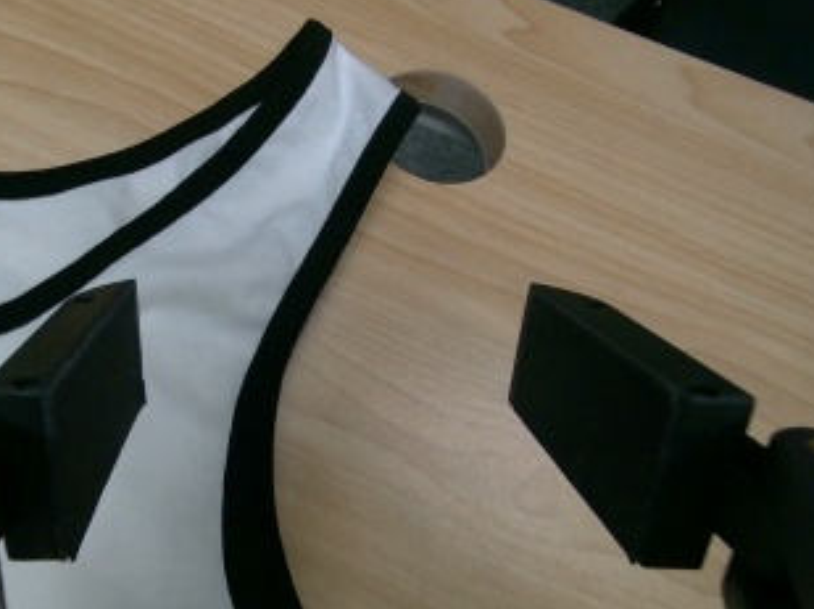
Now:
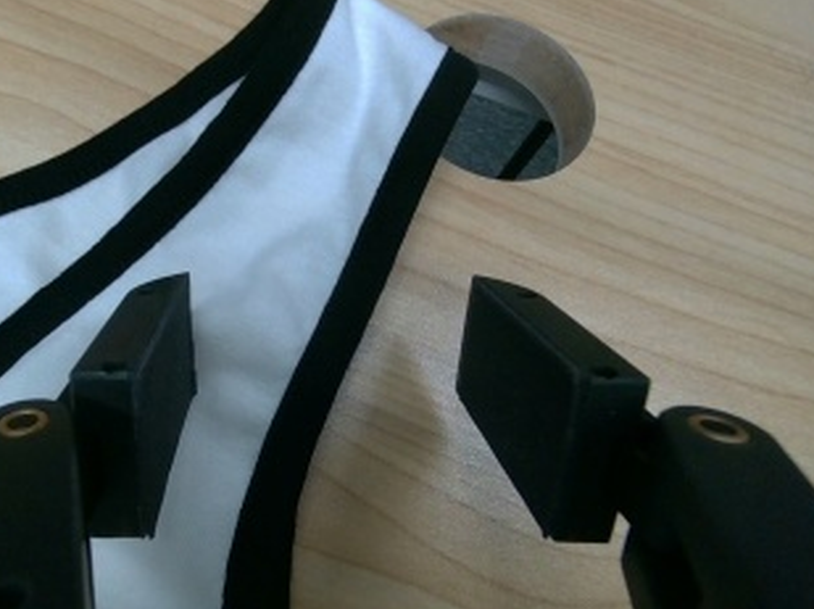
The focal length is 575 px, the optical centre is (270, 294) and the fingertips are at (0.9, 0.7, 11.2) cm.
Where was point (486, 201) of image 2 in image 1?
[424, 196]
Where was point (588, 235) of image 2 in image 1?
[493, 223]
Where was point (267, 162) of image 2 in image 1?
[274, 159]
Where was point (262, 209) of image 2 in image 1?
[269, 189]
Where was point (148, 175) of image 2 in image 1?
[193, 162]
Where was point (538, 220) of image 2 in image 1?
[460, 210]
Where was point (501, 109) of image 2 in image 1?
[443, 136]
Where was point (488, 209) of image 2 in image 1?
[425, 201]
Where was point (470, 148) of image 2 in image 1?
[417, 160]
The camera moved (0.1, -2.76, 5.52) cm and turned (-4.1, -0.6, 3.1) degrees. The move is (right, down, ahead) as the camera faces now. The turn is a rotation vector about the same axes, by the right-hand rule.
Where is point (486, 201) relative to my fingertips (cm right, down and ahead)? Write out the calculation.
Same point in image 1: (424, 196)
Lens distortion: small
Without the rotation = (424, 196) rotated by (4.1, 0.6, -3.1) degrees = (426, 144)
Disparity in x = 426 - 486 = -60 px
Pixels from centre = 426 - 270 = 156 px
Depth = (focal length * move right - pixels from centre * move ahead) / disparity = (575 * 0.1 - 156 * 5.52) / (-60) = (57.5 - 861.12) / (-60) = -803.62 / (-60) = 13.4 cm
Right of the camera = (x - centre x) * depth / focal length = (486 - 270) * 13.4 / 575 = 5.0 cm
Down from the camera = (y - centre y) * depth / focal length = (201 - 294) * 13.4 / 575 = -2.2 cm
From the fingertips = (right, down, depth) - fingertips = (5.0, -2.2, 13.4) - (0.9, 0.7, 11.2) = (4.1, -2.9, 2.2) cm
Is that point where the fingertips would close? no
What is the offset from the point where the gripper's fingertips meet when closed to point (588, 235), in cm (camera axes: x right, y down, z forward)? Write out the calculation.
Same point in image 1: (493, 223)
Lens distortion: small
Without the rotation = (493, 223) rotated by (4.1, 0.6, -3.1) degrees = (497, 168)
Disparity in x = 497 - 588 = -91 px
Pixels from centre = 497 - 270 = 227 px
Depth = (focal length * move right - pixels from centre * move ahead) / disparity = (575 * 0.1 - 227 * 5.52) / (-91) = (57.5 - 1253.04) / (-91) = -1195.54 / (-91) = 13.1 cm
Right of the camera = (x - centre x) * depth / focal length = (588 - 270) * 13.1 / 575 = 7.2 cm
Down from the camera = (y - centre y) * depth / focal length = (235 - 294) * 13.1 / 575 = -1.3 cm
From the fingertips = (right, down, depth) - fingertips = (7.2, -1.3, 13.1) - (0.9, 0.7, 11.2) = (6.3, -2.0, 1.9) cm
Is that point where the fingertips would close? no
